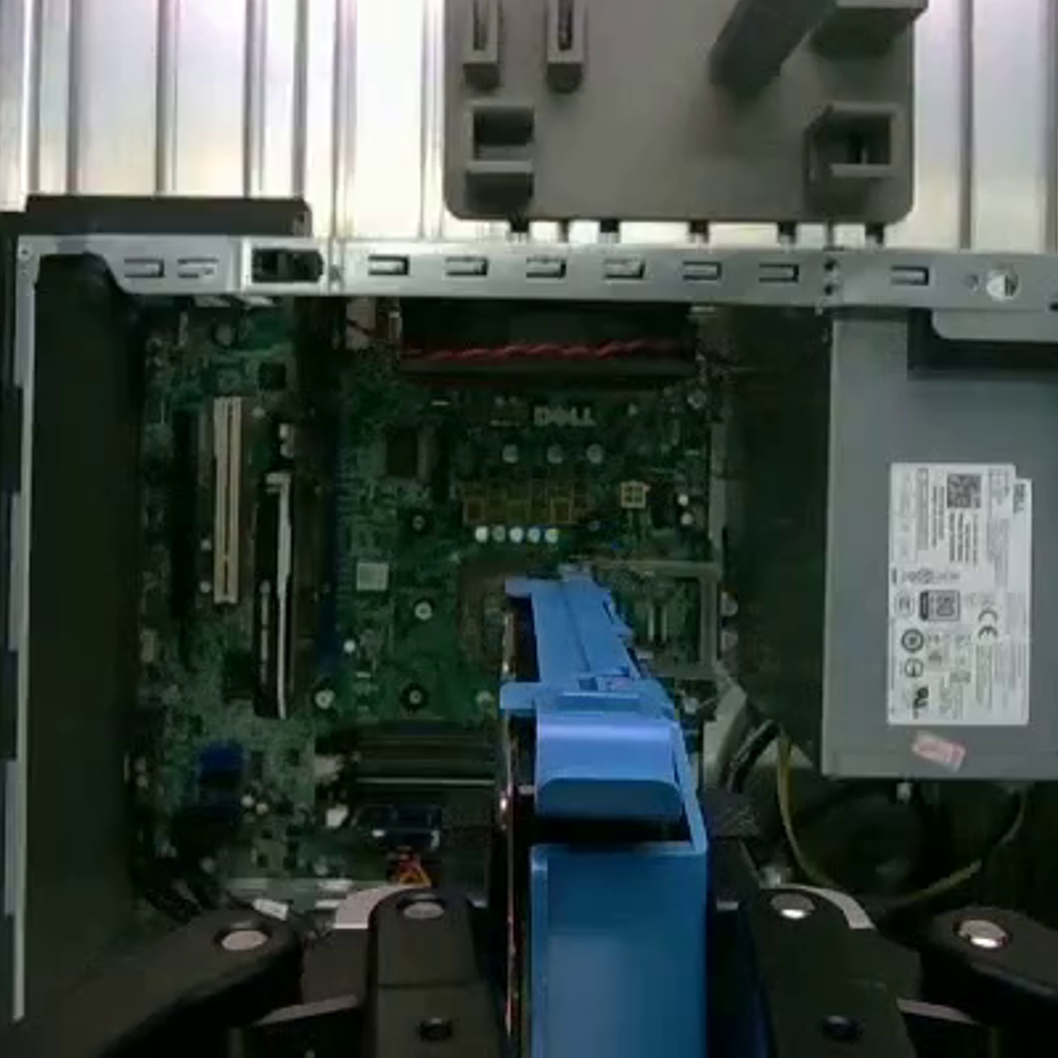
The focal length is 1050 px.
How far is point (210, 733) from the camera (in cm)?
44.8
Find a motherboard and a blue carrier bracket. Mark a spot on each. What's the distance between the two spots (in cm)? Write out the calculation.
Motherboard: pixel (353, 482), depth ~ 45.1 cm
Blue carrier bracket: pixel (617, 860), depth ~ 12.7 cm
Difference in the image plane ~ 8.9 cm
Depth difference = 45.1 - 12.7 = 32.4 cm
Total distance = sqrt(difference in the image plane**2 + depth difference**2) = sqrt(8.9**2 + 32.4**2) = 33.6 cm
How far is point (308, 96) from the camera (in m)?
0.471
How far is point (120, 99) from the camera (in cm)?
47.0
